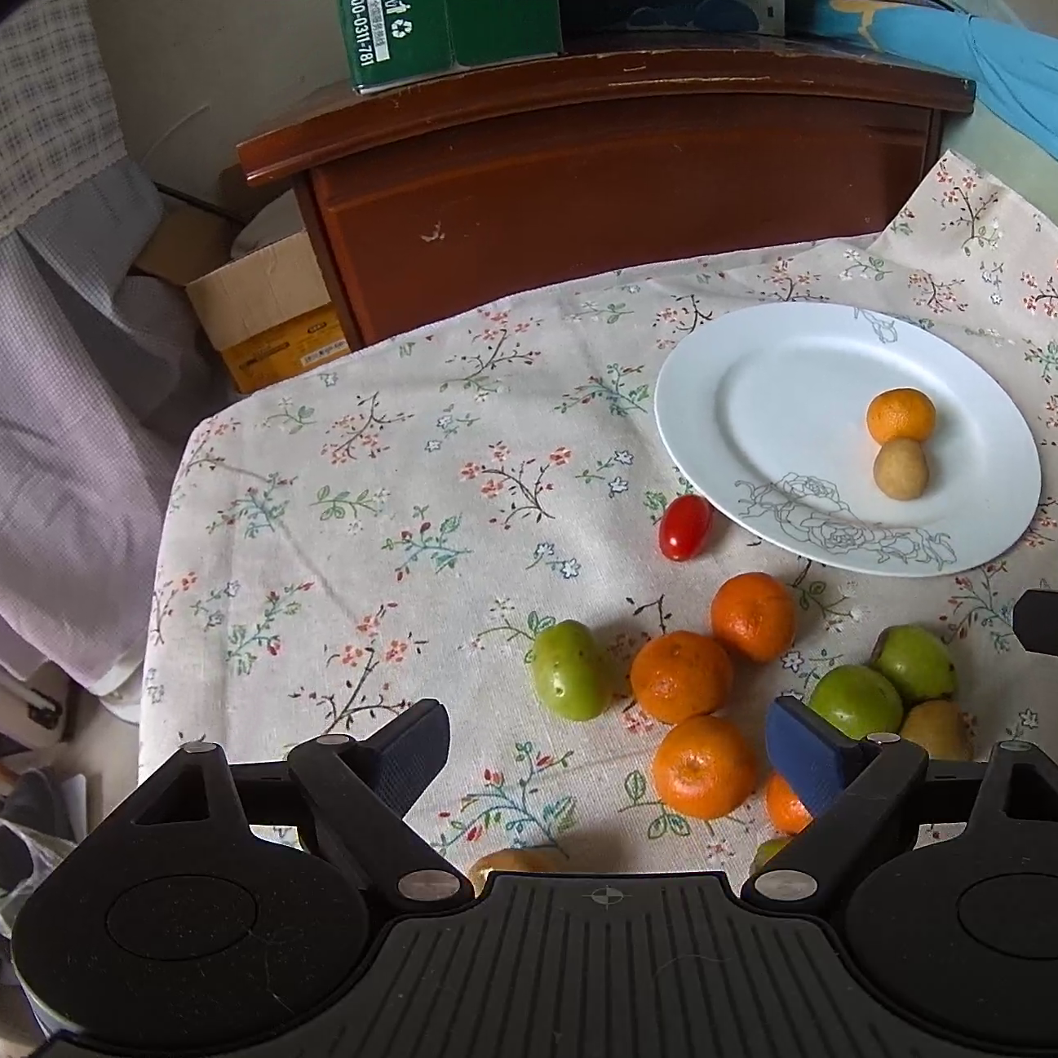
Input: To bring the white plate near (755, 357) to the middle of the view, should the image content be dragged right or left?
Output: left
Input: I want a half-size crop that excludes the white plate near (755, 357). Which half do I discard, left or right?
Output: right
